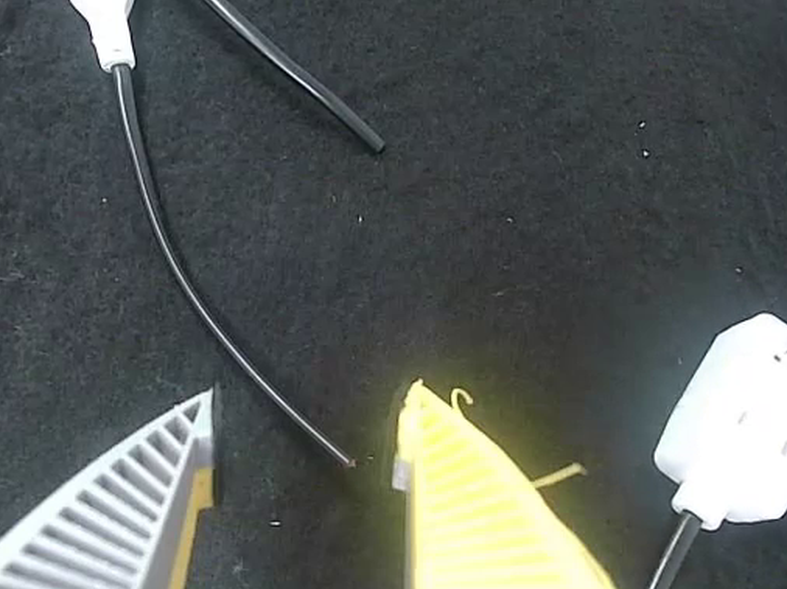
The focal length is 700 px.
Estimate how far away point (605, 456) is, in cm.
18.4
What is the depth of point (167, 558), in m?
0.095
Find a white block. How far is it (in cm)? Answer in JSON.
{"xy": [739, 415], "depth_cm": 17.7}
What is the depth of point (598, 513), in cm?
17.9
